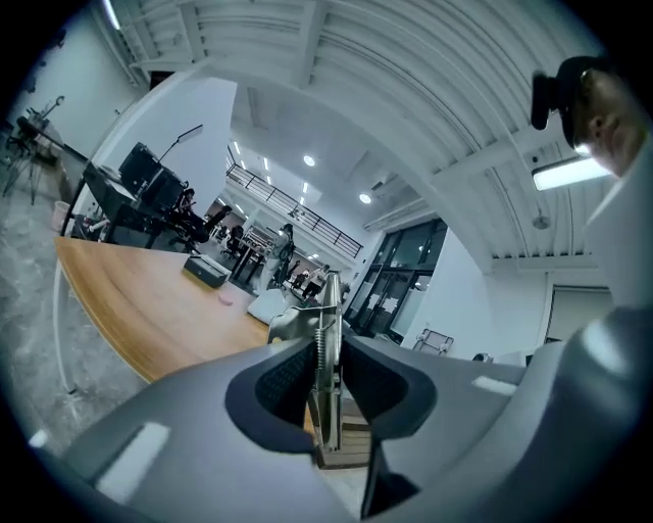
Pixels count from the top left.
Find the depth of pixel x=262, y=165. Around 6.642 meters.
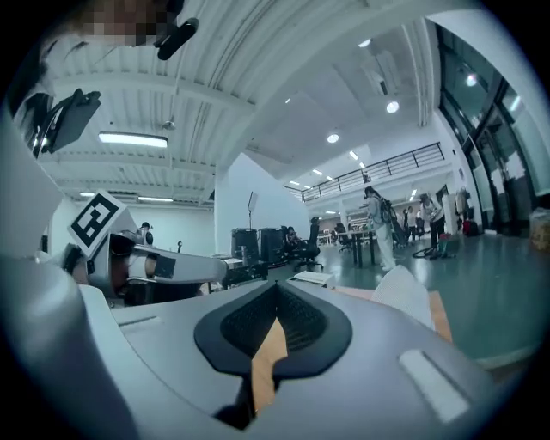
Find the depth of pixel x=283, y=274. Around 2.542 meters.
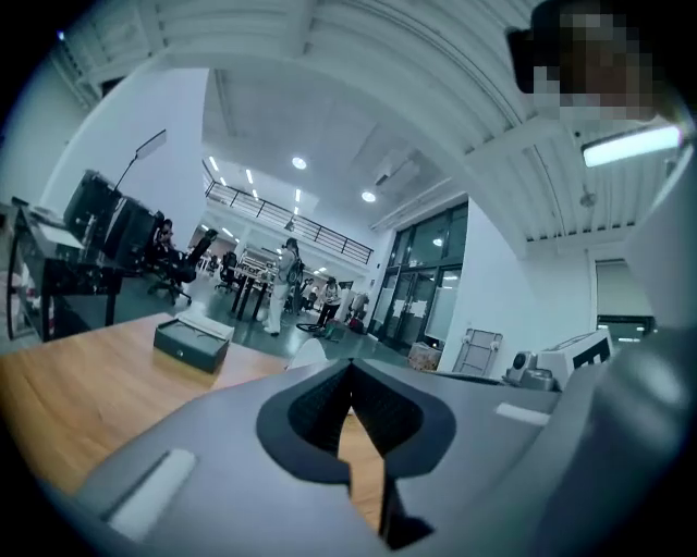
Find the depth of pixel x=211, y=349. Around 0.426 meters.
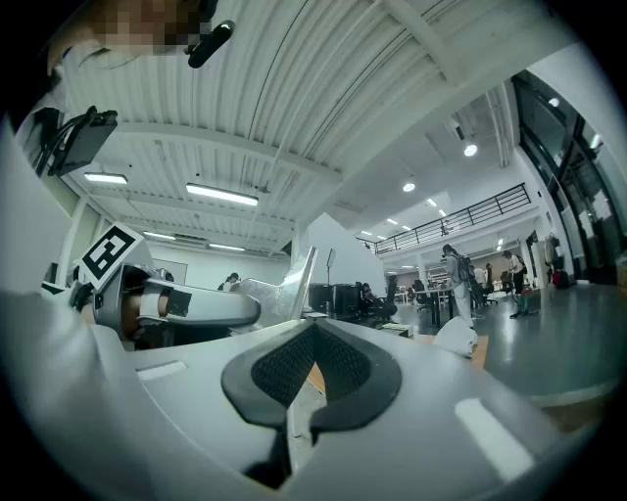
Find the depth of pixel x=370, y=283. Around 4.845 meters.
